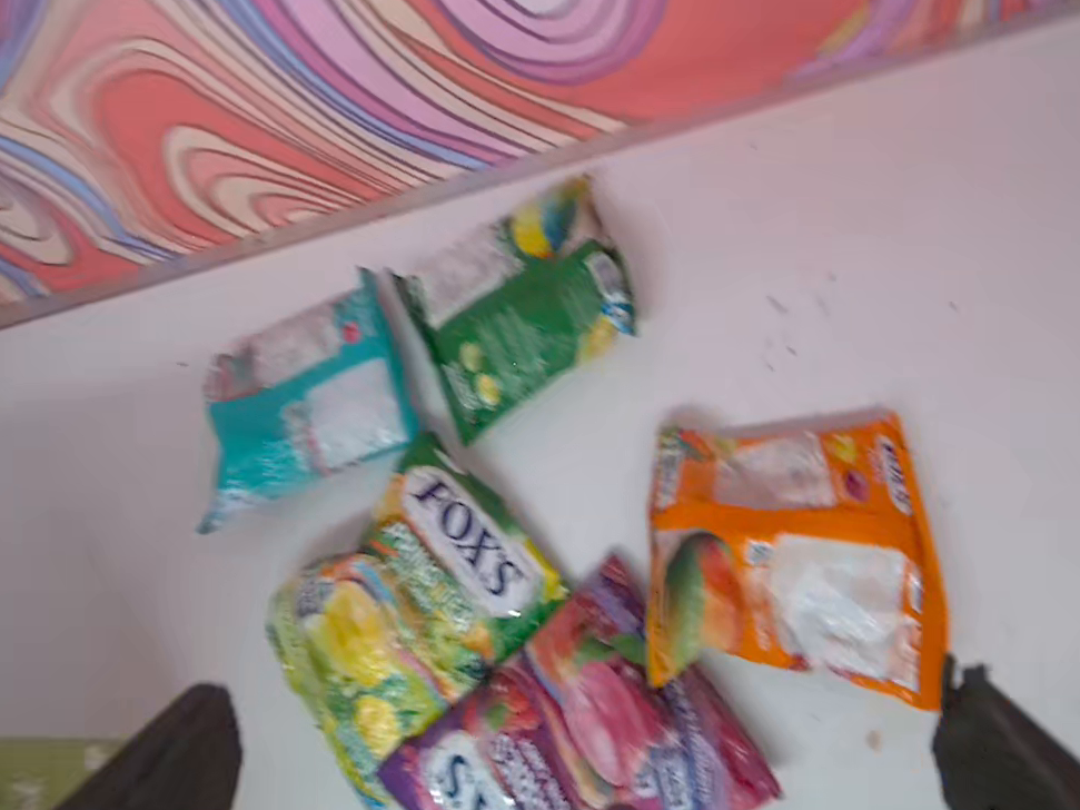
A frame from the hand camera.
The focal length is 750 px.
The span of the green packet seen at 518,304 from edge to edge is 13.8 centimetres.
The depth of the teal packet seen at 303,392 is 49.7 centimetres.
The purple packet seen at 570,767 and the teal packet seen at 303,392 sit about 27.5 centimetres from each other.
